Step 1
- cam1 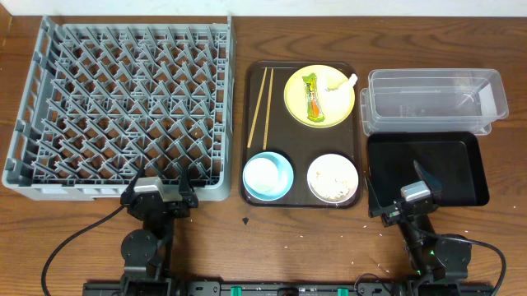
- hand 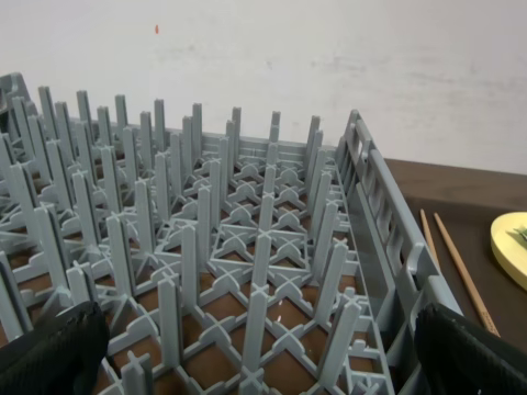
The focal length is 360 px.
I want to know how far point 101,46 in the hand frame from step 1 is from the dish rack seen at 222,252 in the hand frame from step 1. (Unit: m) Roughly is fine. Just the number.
0.41
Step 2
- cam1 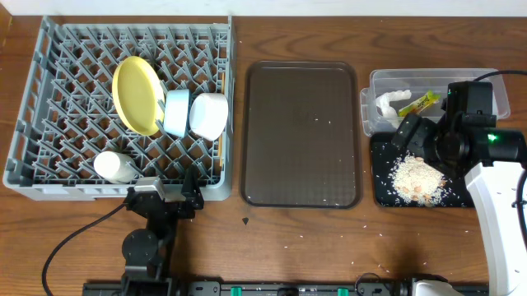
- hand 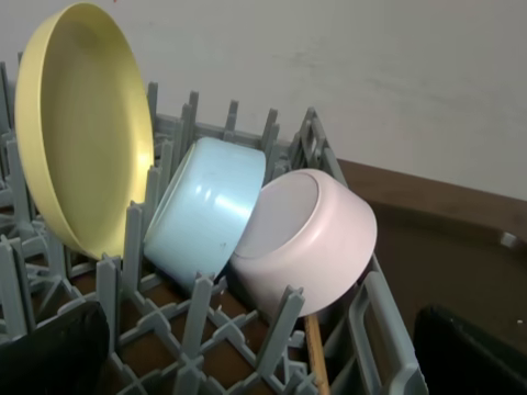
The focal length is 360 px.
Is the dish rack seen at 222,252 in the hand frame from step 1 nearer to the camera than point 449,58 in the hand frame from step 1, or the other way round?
dish rack seen at 222,252 in the hand frame from step 1
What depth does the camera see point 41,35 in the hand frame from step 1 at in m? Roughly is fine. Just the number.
0.55
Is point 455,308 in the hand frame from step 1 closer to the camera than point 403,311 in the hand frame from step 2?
yes
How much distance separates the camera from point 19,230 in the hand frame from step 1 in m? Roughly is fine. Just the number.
0.34
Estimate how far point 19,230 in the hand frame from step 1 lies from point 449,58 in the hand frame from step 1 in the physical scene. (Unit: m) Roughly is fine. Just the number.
0.60
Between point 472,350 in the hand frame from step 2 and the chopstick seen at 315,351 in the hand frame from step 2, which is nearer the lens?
point 472,350 in the hand frame from step 2
